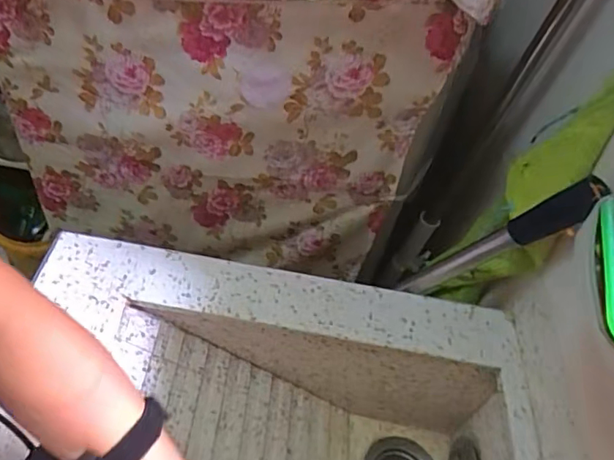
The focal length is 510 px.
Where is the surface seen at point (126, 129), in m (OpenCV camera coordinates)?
(-0.236, -0.132, 0.642)

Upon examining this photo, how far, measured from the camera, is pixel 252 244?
0.804 metres

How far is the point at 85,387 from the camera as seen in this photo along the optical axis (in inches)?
13.01

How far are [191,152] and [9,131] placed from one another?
55.9 cm

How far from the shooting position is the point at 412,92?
0.576m

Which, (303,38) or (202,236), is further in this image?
(202,236)

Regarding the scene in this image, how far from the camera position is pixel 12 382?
0.311m

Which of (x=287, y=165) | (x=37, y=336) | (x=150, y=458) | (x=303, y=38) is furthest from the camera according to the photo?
(x=287, y=165)

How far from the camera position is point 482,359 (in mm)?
613

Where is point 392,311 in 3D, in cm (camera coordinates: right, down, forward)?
(10.0, 9.6, 63.4)

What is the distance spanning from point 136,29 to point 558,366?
0.564 m

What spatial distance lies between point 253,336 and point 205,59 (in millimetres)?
336

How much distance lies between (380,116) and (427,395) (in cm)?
36.5

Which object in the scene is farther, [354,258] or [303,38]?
[354,258]

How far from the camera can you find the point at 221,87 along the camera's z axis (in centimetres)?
58.0

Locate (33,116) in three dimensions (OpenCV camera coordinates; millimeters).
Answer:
(-366, -151, 639)

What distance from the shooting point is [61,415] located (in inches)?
12.68

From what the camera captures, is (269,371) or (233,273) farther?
(269,371)

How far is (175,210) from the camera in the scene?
75.6 centimetres

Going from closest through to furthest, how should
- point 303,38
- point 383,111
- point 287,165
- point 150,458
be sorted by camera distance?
point 150,458, point 303,38, point 383,111, point 287,165

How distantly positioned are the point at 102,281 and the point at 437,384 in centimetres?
43.1

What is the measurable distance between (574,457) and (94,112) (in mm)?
634

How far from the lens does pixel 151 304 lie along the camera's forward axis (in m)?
0.587
